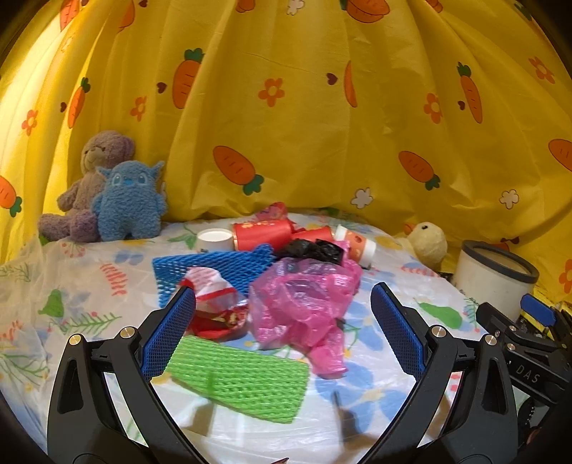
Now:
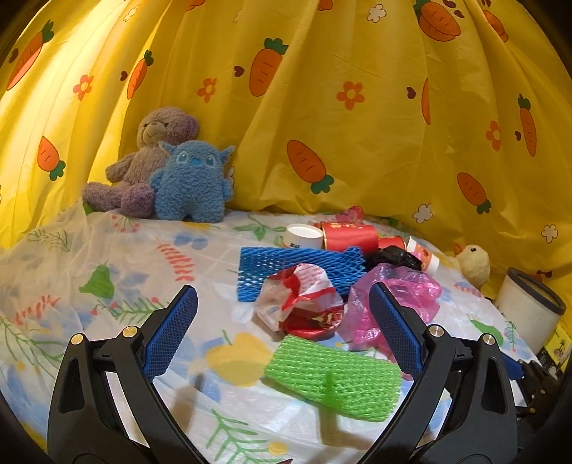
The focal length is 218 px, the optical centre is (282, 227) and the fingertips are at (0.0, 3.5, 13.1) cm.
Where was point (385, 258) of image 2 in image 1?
[288, 252]
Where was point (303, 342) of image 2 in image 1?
[199, 341]
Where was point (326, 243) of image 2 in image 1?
[237, 244]
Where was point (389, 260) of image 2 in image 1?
[291, 254]
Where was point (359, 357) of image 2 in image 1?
[255, 356]
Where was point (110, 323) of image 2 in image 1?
[60, 337]
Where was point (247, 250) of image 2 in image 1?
[157, 260]
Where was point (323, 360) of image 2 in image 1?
[215, 359]
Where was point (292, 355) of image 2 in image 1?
[186, 354]
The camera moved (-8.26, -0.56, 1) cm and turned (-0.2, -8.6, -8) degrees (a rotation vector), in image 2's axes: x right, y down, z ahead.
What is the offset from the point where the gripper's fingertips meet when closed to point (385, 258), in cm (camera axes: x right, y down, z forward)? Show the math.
Same point in image 1: (288, 252)
Lens distortion: too large to triangulate
Estimated depth ≈ 23.8 cm
Right of the camera ≈ 12.3 cm
Down from the camera ≈ 3.7 cm
From the fingertips = (right, down, depth) - fingertips = (12.3, 3.7, 23.8) - (0.0, 3.5, 13.1) = (12.3, 0.2, 10.7) cm
Would closing now pinch that exact spot? no
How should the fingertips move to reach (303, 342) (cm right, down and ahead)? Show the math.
Same point in image 1: (199, 341)
Lens distortion: too large to triangulate
Estimated depth ≈ 16.8 cm
Right of the camera ≈ 1.8 cm
Down from the camera ≈ 9.9 cm
From the fingertips = (right, down, depth) - fingertips = (1.8, 9.9, 16.8) - (0.0, 3.5, 13.1) = (1.8, 6.4, 3.7) cm
Would closing now pinch that exact spot? no
